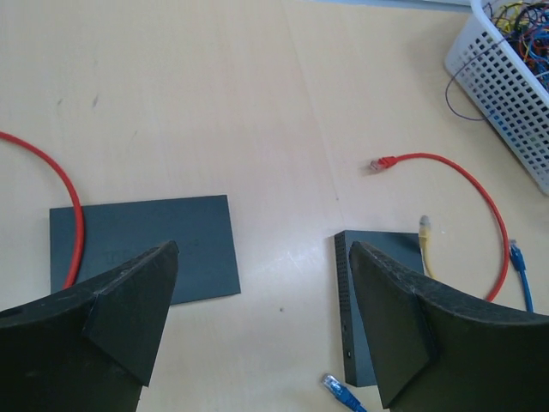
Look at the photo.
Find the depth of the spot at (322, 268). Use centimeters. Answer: 37 centimetres.
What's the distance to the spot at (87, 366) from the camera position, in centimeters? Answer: 8 centimetres.
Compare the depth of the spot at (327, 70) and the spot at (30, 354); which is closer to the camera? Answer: The spot at (30, 354).
